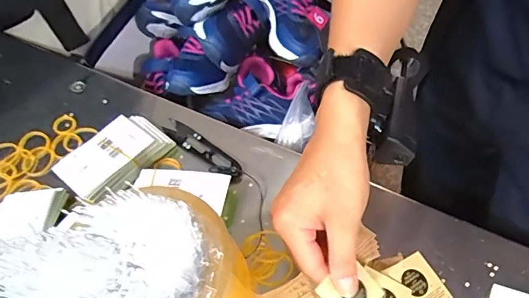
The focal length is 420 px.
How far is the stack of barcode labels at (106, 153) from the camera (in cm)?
39.4
